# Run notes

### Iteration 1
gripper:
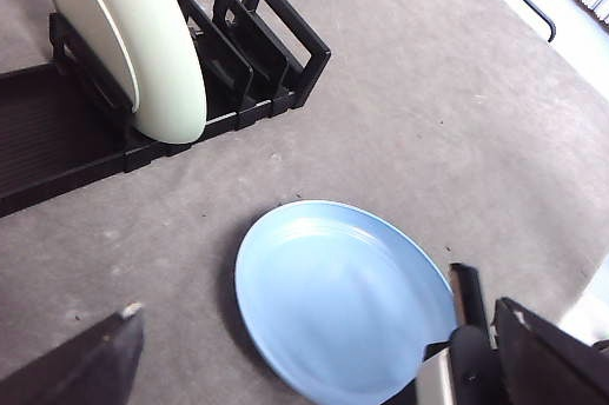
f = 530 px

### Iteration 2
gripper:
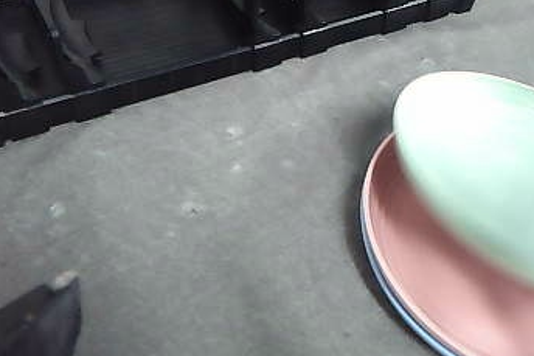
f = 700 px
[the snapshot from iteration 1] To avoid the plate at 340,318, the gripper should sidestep left.
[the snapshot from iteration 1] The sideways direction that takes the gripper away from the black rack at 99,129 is right.
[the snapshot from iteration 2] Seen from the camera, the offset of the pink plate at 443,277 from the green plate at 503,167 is 3.9 cm left, 6.8 cm down and 0.7 cm back.
